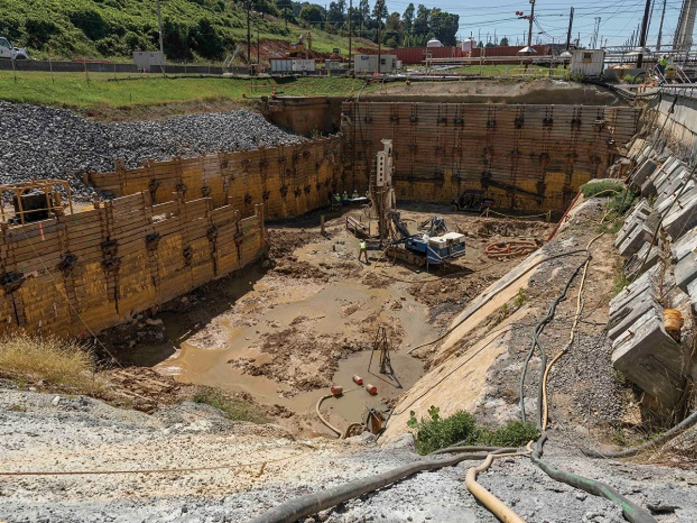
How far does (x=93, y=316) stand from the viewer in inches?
550

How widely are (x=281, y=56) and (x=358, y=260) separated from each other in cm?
3276

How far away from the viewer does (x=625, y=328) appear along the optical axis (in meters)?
7.39

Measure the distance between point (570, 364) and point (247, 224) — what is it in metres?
13.9

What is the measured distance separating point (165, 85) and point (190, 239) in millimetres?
18354

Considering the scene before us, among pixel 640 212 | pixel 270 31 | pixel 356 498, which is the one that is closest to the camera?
pixel 356 498

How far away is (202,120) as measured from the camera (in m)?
26.5

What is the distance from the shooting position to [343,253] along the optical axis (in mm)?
21734

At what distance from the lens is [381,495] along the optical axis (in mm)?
4290

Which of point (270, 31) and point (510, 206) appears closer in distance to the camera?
point (510, 206)

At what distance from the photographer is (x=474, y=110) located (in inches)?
1097

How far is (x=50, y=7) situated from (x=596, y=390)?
51.2 metres

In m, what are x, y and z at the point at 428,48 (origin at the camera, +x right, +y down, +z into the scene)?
(8.43, -22.54, 54.25)

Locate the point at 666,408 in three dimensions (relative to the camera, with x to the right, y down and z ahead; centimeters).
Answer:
(386, 179, 623)

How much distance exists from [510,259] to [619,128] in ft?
33.5

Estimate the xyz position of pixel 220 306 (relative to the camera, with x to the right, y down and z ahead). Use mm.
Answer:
(-4215, 1476, 16842)

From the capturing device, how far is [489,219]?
2573 cm

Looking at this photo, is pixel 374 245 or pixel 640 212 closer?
pixel 640 212

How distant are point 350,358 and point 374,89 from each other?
25228 mm

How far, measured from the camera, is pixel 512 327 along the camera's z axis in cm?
935

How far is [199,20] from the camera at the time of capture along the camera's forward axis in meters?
54.4

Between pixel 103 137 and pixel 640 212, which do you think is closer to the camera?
pixel 640 212

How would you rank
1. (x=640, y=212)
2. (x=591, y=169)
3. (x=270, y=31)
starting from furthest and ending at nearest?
(x=270, y=31) > (x=591, y=169) > (x=640, y=212)
